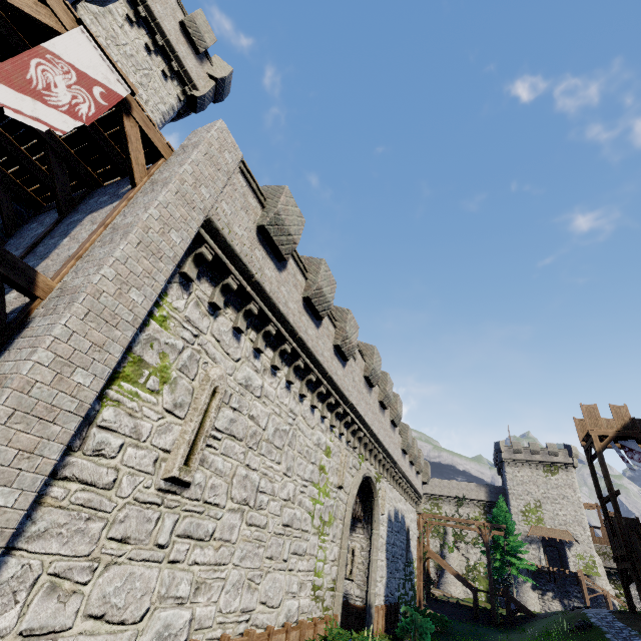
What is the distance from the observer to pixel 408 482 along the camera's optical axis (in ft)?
81.1

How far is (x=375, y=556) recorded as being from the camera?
54.4 ft

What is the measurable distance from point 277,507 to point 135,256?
25.8 feet

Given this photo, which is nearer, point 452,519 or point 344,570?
point 344,570

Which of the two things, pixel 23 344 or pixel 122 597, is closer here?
pixel 23 344

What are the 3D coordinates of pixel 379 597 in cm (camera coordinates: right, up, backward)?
(311, -1472, -1703)

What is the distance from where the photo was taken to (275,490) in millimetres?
9359

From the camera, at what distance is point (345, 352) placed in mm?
13398

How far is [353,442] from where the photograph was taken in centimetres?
1548

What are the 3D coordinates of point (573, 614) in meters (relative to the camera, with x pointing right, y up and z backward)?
(17.42, -20.25, -22.08)

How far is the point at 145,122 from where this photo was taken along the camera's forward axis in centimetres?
702

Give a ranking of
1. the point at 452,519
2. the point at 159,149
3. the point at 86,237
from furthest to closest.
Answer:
the point at 452,519 → the point at 159,149 → the point at 86,237

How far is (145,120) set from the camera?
7020 millimetres

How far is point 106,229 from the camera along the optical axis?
6.00 meters

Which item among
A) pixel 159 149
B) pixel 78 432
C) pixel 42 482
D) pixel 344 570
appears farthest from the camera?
pixel 344 570

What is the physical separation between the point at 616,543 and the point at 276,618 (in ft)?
87.2

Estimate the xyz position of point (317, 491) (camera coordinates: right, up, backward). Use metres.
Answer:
(-0.09, -6.28, -11.78)

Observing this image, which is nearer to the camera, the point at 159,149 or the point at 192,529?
the point at 192,529

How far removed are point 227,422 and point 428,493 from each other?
62.3 meters

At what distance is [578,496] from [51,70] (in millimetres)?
68849

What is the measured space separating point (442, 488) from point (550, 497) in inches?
640

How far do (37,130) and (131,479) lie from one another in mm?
8119

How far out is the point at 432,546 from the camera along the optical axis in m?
54.2
